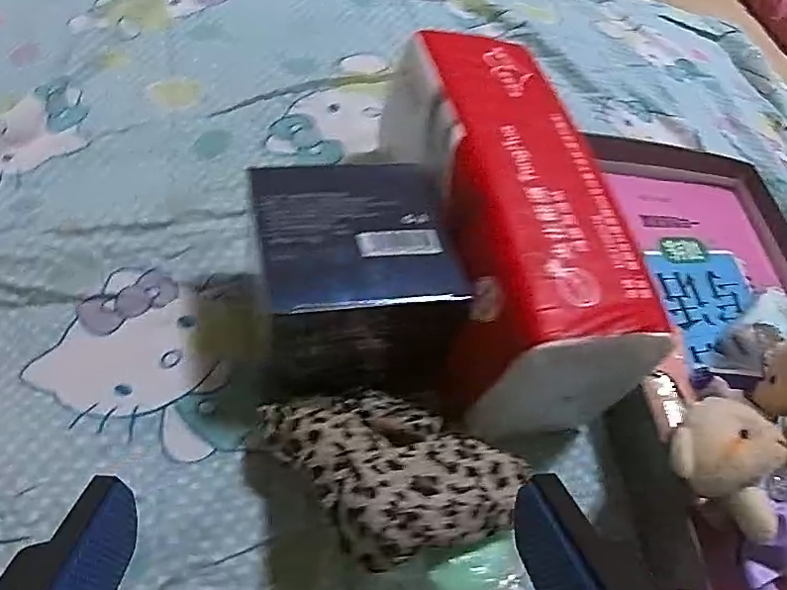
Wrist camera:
Operator: If the robot was trying to centre the red tissue pack, did its aim overshoot to the right?
Robot: no
Operator: If you kept only the pixel columns with index above width / 2, would the red tissue pack still be visible?
Robot: yes
